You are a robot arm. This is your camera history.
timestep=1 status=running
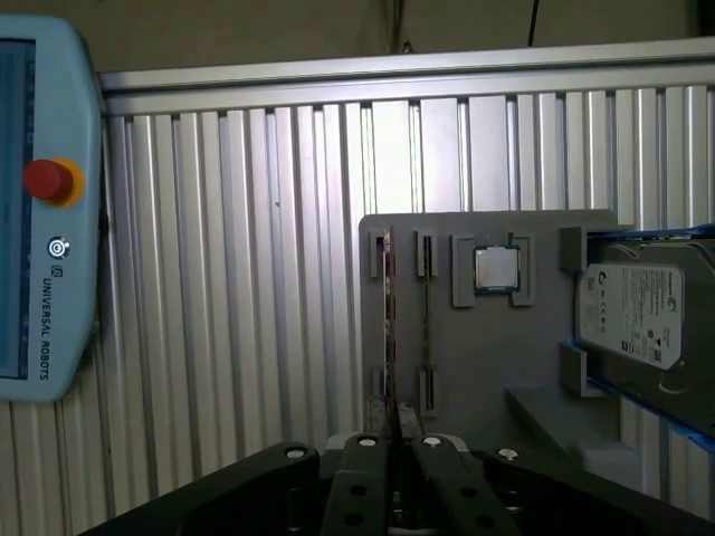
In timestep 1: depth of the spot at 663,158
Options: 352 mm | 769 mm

352 mm

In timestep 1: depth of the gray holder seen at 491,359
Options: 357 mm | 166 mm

357 mm

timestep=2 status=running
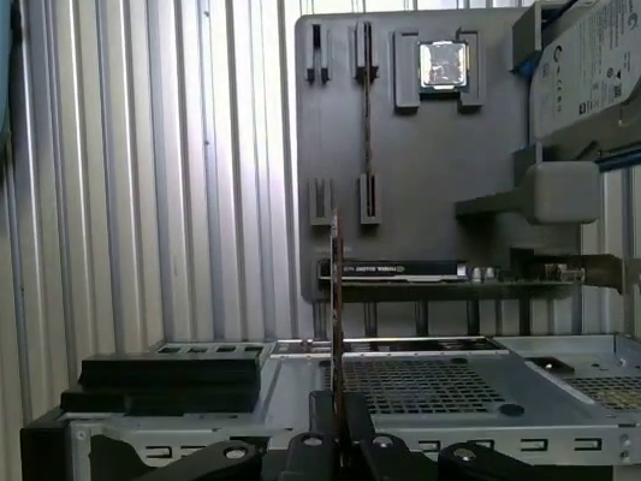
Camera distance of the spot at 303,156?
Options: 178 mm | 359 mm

359 mm

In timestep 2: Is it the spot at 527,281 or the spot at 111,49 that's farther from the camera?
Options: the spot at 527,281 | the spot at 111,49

the spot at 111,49

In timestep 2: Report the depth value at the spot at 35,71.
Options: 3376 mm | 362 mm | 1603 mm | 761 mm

362 mm

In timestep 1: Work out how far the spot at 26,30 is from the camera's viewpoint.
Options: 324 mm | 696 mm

324 mm

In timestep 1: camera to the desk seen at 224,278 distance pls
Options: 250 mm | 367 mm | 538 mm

367 mm

